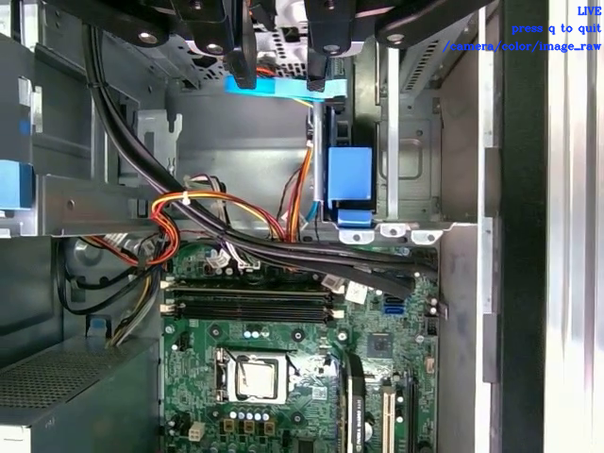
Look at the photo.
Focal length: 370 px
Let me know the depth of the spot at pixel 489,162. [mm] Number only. 170
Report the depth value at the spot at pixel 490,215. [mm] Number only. 171
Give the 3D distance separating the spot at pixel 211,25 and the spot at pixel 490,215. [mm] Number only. 142
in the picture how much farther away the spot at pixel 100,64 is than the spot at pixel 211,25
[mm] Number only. 123
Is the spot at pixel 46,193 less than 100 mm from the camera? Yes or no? no
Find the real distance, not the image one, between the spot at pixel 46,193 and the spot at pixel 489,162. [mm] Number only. 230
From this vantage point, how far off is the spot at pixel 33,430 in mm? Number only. 206
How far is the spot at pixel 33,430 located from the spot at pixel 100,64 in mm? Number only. 212
